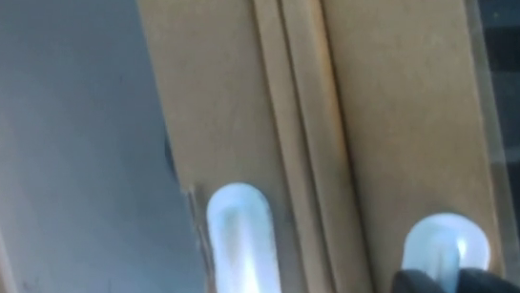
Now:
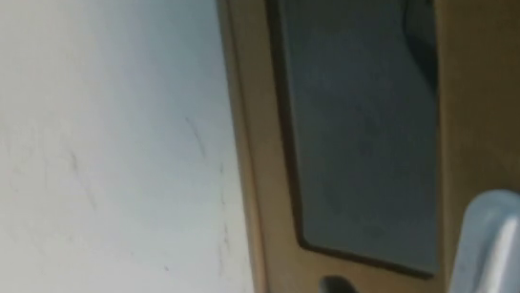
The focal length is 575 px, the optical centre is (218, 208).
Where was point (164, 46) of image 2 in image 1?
out of view
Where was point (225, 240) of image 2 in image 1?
out of view
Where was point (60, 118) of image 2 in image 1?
out of view
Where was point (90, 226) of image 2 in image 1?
out of view
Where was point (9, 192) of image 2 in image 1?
out of view
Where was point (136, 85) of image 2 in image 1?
out of view
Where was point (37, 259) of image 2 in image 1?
out of view
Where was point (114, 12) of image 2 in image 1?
out of view
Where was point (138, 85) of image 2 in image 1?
out of view
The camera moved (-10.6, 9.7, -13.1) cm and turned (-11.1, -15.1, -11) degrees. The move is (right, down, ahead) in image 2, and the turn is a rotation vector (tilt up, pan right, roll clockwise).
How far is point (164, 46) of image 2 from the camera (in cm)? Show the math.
In image 1: out of view, so can't triangulate
Depth ~ 26.8 cm
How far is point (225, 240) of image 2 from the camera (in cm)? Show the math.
In image 1: out of view, so can't triangulate
Depth ~ 31.7 cm
